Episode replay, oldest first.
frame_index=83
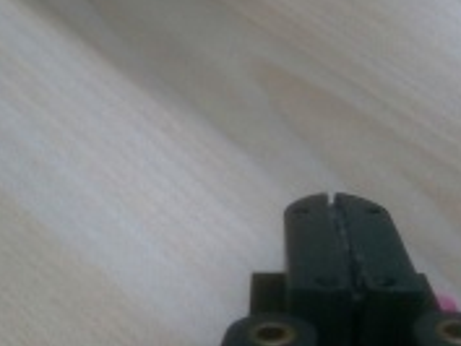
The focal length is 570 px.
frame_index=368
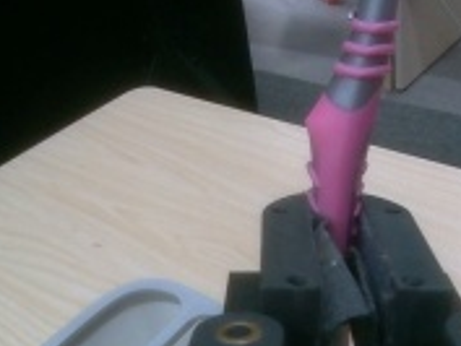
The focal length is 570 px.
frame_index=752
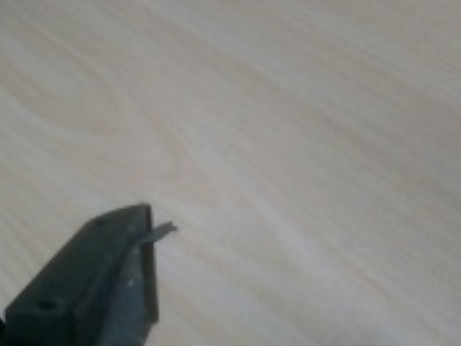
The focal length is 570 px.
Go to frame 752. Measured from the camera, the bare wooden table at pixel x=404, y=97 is 18 cm away.
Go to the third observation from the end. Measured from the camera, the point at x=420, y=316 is 7 cm away.
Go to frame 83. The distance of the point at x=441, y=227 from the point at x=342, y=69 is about 5 cm.
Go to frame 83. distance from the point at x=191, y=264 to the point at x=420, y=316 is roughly 6 cm
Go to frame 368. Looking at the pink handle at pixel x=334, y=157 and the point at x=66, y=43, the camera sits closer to the pink handle at pixel x=334, y=157.
